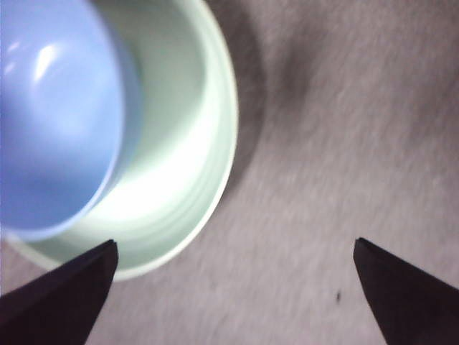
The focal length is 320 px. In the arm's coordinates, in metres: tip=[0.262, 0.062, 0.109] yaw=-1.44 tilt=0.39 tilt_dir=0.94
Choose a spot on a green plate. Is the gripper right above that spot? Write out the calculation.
Green plate: pixel (168, 193)
Spot straight below the gripper: (274, 205)
Gap right in the image ≈ -0.071 m
Gap up in the image ≈ 0.003 m
Image right, in the arm's axes = (cos(yaw), sin(yaw)) = (cos(-1.44), sin(-1.44)) = (0.130, -0.991)
Image up, in the arm's axes = (-sin(yaw), cos(yaw)) = (0.991, 0.130)
Move = gap right * image right + gap up * image up = -0.071 * (0.130, -0.991) + 0.003 * (0.991, 0.130) = (-0.006, 0.071) m
Goal = tip + move = (0.262, 0.062) + (-0.006, 0.071) = (0.256, 0.133) m
Distance to move = sqrt((-0.006)^2 + 0.071^2) = 0.071 m
Lined up (within 0.02 m)? 0.071 >= 0.02, so no
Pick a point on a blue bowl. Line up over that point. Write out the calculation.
Blue bowl: pixel (72, 100)
Spot straight below the gripper: (274, 205)
Gap right in the image ≈ -0.138 m
Gap up in the image ≈ 0.066 m
Image right, in the arm's axes = (cos(yaw), sin(yaw)) = (cos(-1.44), sin(-1.44)) = (0.130, -0.991)
Image up, in the arm's axes = (-sin(yaw), cos(yaw)) = (0.991, 0.130)
Move = gap right * image right + gap up * image up = -0.138 * (0.130, -0.991) + 0.066 * (0.991, 0.130) = (0.047, 0.145) m
Goal = tip + move = (0.262, 0.062) + (0.047, 0.145) = (0.309, 0.207) m
Distance to move = sqrt(0.047^2 + 0.145^2) = 0.152 m
Lined up to begin with (within 0.02 m)? 0.152 >= 0.02, so no
